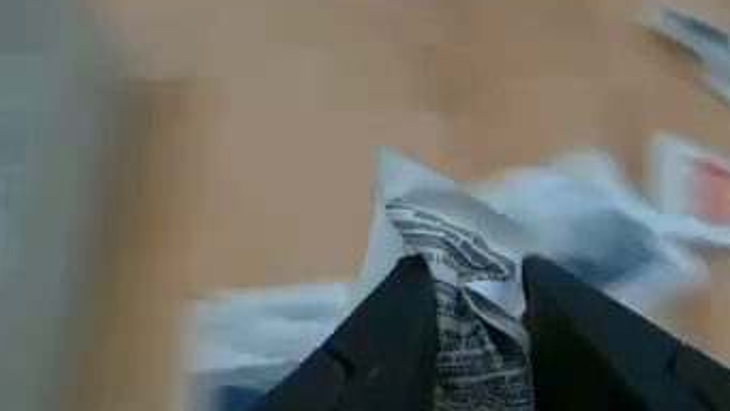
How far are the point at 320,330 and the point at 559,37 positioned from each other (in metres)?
0.130

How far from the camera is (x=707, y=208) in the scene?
197 mm

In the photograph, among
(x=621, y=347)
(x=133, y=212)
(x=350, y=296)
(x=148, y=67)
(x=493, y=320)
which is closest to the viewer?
(x=621, y=347)

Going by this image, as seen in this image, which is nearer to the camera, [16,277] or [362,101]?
[16,277]

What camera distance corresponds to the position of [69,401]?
19.7 centimetres

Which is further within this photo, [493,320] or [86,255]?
[86,255]

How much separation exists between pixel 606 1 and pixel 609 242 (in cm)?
9.8

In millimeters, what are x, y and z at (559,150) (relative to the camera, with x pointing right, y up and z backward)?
(62, 17, -215)

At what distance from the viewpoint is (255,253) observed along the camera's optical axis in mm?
211

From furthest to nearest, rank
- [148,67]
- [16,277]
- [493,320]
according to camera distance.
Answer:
1. [148,67]
2. [16,277]
3. [493,320]

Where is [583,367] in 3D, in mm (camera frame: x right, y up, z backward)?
(24, -18, -77)

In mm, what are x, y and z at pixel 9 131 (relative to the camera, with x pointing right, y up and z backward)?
(-118, 25, -237)

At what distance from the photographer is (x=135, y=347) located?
7.95 inches

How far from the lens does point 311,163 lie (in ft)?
0.736

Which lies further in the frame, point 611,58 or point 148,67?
point 148,67

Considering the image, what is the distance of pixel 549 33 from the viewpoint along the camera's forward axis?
0.783 feet

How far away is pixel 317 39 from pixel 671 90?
0.406 feet

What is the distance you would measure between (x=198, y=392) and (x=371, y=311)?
120mm

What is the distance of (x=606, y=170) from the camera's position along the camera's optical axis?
8.16 inches

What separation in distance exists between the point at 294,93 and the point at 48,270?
0.317 ft

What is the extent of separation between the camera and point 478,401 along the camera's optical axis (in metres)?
0.097

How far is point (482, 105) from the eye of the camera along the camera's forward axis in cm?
22.7

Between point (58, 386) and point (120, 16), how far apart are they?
0.471ft
